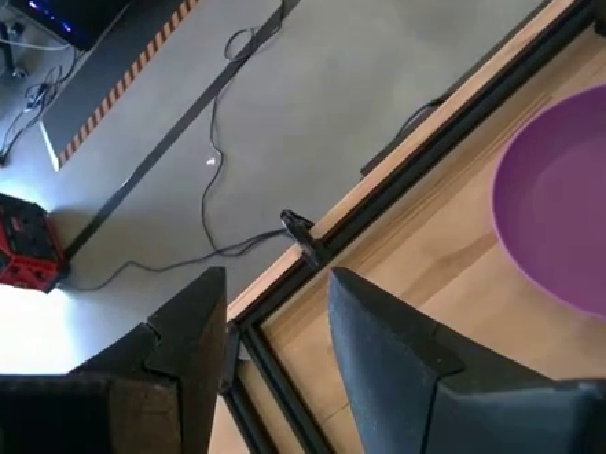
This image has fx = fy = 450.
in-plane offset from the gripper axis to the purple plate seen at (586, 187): right by 11.1 inches; down by 2.1 inches
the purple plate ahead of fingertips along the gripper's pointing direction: 10.3 inches
